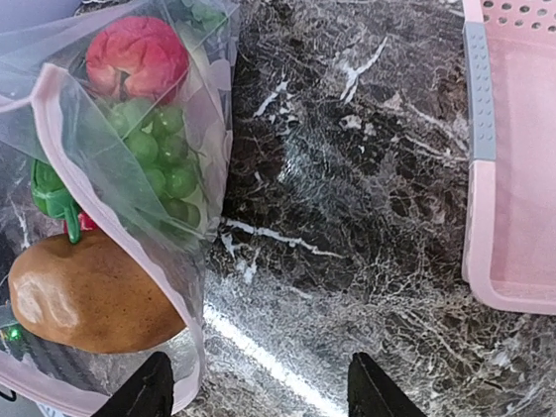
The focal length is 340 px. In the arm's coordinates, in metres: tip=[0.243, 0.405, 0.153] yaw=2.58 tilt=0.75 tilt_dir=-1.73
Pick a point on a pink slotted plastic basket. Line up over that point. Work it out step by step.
Pink slotted plastic basket: pixel (524, 7)
Going straight down, the gripper lands at: (331, 317)
Offset right in the image ≈ 0.174 m
Offset up in the image ≈ 0.205 m
Image right, in the arm's axes = (cos(yaw), sin(yaw)) = (cos(2.58), sin(2.58)) = (-0.846, 0.533)
Image up, in the arm's axes = (-sin(yaw), cos(yaw)) = (-0.533, -0.846)
Move = offset right × image right + offset up × image up = 0.174 × (-0.846, 0.533) + 0.205 × (-0.533, -0.846) = (-0.256, -0.081) m
Goal = tip + move = (0.243, 0.405) + (-0.256, -0.081) = (-0.013, 0.324) m
Length of the move = √((-0.256)² + (-0.081)²) = 0.269 m
Already lined up (within 0.02 m)? 0.269 ≥ 0.02, so no
